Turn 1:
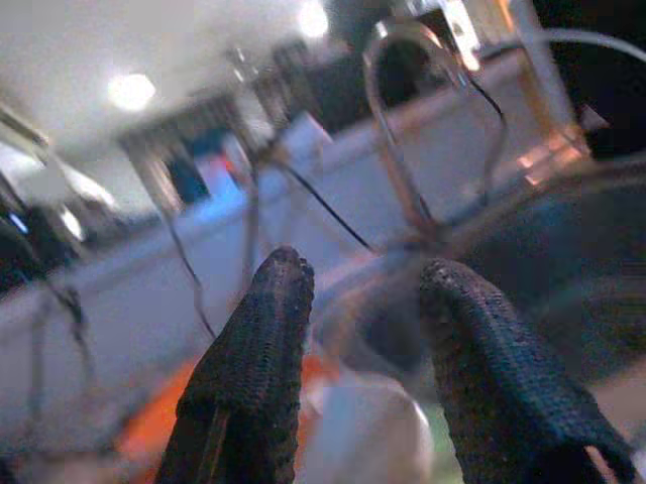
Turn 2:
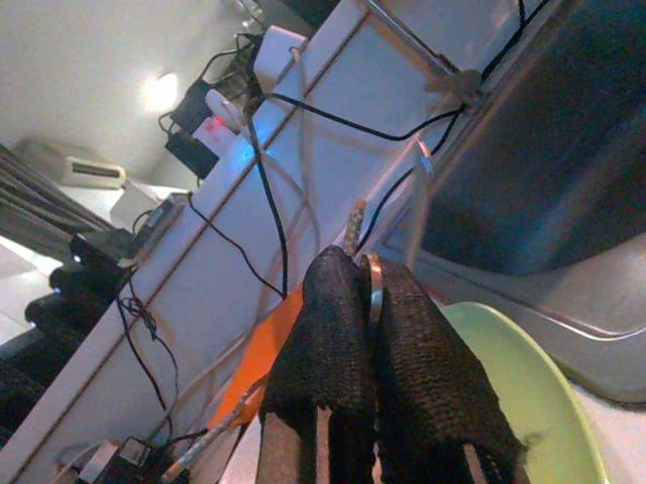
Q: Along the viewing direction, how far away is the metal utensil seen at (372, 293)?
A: 7.7 cm
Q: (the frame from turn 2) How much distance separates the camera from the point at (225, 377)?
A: 57.5 cm
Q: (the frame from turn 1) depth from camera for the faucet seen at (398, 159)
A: 62.8 cm
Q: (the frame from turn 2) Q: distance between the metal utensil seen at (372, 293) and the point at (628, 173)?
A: 50.4 cm
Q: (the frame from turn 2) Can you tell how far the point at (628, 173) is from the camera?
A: 44.7 cm
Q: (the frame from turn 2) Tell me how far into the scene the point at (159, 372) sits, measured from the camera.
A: 57.7 cm
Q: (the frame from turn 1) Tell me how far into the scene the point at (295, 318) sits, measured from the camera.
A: 8.2 cm
